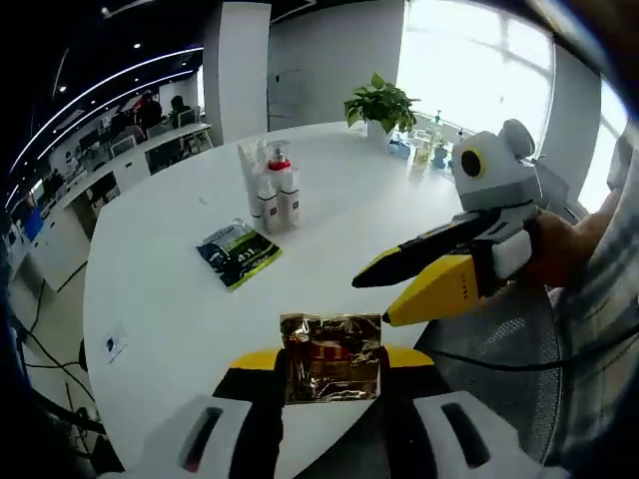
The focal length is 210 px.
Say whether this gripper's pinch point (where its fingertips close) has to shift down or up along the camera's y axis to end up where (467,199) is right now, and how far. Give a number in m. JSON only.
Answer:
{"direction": "up", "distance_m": 0.099}

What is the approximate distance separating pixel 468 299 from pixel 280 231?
0.368 metres

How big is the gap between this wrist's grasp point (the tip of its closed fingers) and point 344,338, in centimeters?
1.6

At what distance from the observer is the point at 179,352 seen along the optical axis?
0.218m

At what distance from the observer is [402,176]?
0.669 metres

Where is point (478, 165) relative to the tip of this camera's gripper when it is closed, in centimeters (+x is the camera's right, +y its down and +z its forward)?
(12.1, -12.0, 0.1)

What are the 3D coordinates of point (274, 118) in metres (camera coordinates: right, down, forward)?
(-0.933, -2.282, 2.971)

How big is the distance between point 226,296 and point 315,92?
10.217 feet

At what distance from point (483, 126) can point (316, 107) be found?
7.281ft

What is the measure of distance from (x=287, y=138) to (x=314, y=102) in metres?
2.157

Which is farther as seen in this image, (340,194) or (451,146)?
(451,146)

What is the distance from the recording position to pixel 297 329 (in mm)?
120

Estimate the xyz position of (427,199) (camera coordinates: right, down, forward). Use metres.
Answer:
(0.292, -0.158, 0.561)

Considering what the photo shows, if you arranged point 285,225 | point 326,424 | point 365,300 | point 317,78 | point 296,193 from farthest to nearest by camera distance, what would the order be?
point 317,78 > point 285,225 > point 296,193 > point 365,300 > point 326,424

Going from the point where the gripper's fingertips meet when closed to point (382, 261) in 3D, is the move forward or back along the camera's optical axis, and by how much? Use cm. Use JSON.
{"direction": "forward", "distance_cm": 4.0}

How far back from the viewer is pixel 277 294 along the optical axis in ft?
1.008

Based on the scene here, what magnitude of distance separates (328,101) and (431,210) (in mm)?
2695

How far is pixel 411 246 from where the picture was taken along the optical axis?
0.533 ft

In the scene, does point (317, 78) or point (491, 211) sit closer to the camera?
point (491, 211)

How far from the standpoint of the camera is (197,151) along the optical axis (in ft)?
8.700

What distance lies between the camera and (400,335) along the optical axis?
0.265 meters

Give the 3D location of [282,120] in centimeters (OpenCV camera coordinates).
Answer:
(-77.5, -218.4, 292.7)

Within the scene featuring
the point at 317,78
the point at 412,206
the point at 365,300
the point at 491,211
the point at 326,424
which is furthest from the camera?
the point at 317,78

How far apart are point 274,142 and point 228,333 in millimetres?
331

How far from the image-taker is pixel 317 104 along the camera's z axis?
2.465 metres

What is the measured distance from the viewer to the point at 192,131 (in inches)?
64.64

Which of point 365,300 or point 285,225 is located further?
point 285,225
